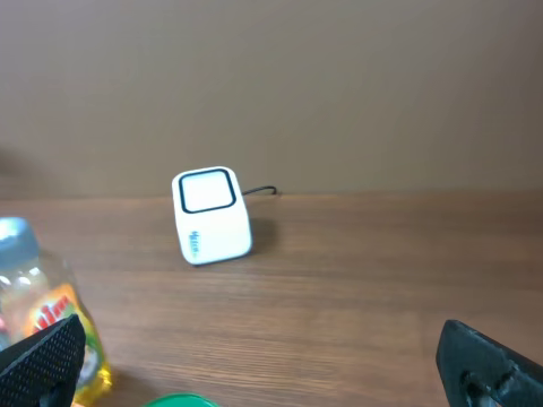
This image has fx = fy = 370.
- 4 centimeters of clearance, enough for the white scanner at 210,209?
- nope
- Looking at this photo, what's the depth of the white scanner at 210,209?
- 47.6 centimeters
